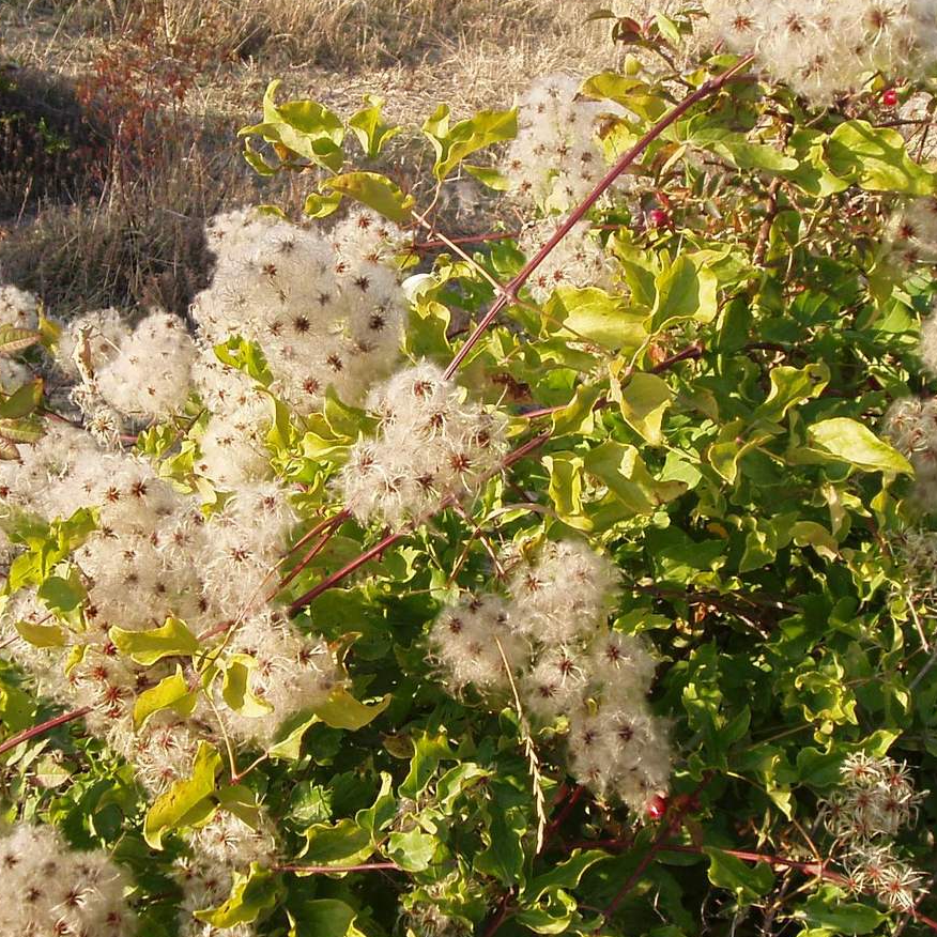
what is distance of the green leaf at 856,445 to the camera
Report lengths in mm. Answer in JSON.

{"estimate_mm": 720}

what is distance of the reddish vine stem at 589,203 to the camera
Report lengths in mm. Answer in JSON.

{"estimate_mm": 739}

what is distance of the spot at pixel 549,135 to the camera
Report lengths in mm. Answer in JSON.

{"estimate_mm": 930}

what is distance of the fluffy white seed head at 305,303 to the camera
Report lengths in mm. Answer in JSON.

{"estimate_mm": 747}

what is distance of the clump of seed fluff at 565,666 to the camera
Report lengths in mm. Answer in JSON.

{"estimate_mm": 739}

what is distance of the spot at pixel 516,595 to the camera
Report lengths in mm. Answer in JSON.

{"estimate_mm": 745}

